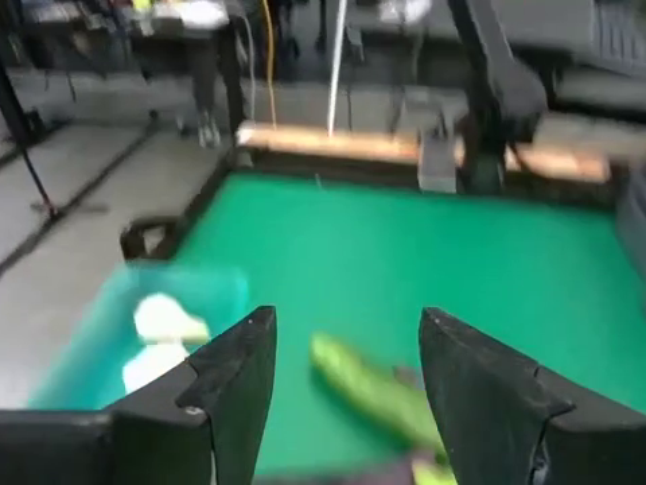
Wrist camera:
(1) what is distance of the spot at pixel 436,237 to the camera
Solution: 0.54m.
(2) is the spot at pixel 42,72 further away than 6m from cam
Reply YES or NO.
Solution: NO.
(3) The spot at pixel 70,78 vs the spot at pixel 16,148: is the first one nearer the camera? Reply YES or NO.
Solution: NO.
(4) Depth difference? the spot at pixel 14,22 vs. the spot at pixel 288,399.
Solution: 1.39m.
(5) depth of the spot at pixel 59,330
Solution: 1.44m.
